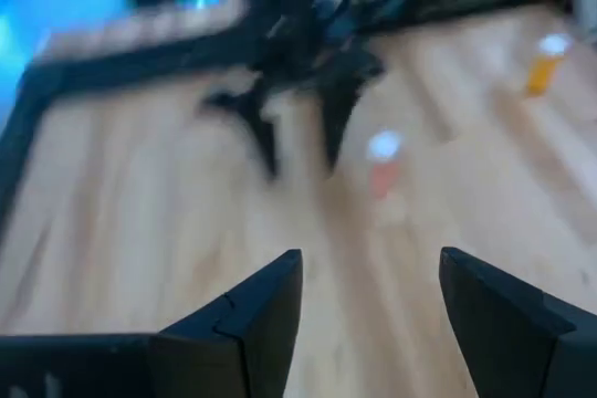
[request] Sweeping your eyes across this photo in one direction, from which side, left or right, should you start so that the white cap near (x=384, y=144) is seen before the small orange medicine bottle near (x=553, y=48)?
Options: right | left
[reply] left
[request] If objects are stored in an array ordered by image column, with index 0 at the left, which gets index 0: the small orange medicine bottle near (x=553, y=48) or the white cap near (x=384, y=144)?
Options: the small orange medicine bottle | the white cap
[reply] the white cap
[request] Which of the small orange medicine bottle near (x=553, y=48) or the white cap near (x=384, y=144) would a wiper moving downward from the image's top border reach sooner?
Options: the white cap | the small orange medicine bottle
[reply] the small orange medicine bottle
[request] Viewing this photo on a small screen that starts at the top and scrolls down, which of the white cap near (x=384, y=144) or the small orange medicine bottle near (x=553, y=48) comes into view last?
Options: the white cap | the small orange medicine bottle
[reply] the white cap
